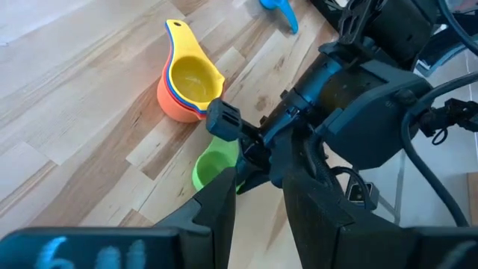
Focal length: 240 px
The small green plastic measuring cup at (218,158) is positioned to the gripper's left.
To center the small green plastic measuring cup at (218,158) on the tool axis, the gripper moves 4.1 centimetres left and 8.7 centimetres down.
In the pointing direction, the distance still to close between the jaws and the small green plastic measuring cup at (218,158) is 20.8 centimetres.
